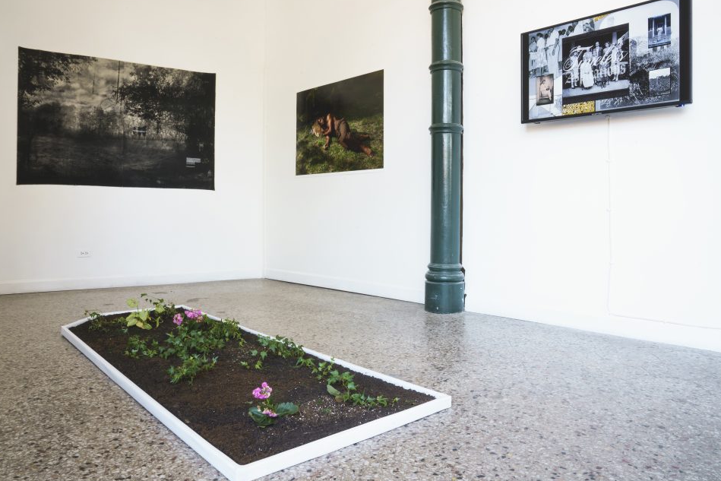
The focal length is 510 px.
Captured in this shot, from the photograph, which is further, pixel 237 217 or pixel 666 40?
pixel 237 217

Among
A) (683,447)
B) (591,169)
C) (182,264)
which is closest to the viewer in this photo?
(683,447)

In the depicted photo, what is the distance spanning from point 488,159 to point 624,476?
2.87 meters

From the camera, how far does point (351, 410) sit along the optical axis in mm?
1868

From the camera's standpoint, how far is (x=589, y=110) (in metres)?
3.31

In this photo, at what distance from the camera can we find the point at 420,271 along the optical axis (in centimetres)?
449

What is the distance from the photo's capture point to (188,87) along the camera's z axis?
5897 millimetres

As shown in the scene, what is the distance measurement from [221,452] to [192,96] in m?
5.21

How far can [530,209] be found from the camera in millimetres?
3734

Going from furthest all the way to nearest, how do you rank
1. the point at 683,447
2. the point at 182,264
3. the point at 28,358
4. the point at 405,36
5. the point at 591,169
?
the point at 182,264, the point at 405,36, the point at 591,169, the point at 28,358, the point at 683,447

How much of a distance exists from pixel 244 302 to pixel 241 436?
2.97 metres

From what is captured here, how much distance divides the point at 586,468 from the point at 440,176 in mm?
2706

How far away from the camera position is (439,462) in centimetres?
154

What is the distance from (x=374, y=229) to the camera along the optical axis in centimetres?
492

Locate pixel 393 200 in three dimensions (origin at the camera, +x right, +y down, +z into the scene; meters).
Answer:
(0.31, -0.37, 4.72)

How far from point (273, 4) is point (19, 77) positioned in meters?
2.88

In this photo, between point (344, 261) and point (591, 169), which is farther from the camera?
point (344, 261)

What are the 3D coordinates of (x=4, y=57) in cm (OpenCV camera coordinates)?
(-342, -176, 493)

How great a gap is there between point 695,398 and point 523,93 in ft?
7.58

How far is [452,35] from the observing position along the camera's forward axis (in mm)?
3942

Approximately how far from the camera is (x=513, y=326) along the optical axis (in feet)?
11.7

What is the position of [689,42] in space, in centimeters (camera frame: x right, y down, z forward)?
(189, -114, 290)
